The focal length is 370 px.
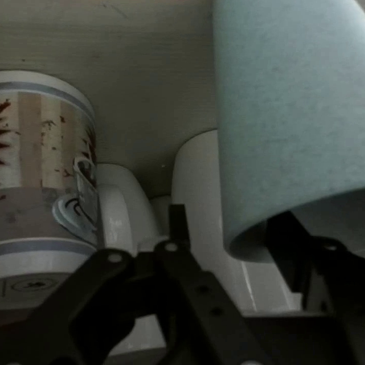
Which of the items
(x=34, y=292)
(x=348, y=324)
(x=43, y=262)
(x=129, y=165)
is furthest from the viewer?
(x=129, y=165)

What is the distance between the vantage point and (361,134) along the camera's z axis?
0.369ft

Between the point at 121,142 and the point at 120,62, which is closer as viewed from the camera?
the point at 120,62

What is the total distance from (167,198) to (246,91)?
0.812ft

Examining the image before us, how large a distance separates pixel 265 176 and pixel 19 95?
147 millimetres

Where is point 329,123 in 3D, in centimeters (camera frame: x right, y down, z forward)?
(4.5, -1.8, 11.7)

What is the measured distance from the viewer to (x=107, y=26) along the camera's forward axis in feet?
0.646

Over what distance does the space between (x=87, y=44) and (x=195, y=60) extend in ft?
0.221

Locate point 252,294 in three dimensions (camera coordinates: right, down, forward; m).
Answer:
(0.040, 0.064, 0.216)

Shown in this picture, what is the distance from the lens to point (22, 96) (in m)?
0.200

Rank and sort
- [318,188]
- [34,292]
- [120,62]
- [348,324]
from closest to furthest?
1. [348,324]
2. [318,188]
3. [34,292]
4. [120,62]

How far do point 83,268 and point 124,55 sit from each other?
14.5cm

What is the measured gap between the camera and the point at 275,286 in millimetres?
217

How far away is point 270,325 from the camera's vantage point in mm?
93

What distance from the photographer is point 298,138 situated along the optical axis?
4.70 inches

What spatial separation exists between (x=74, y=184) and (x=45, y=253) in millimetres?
42

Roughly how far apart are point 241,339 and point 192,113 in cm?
21.9

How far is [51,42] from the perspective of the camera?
7.75 inches

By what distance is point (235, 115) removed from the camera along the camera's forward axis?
14.3cm

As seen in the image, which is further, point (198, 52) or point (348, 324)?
point (198, 52)

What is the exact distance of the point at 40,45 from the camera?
7.77 inches

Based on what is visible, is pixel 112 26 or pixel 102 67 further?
pixel 102 67

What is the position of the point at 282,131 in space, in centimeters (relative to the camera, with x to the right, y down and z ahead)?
(3.2, -1.7, 12.4)
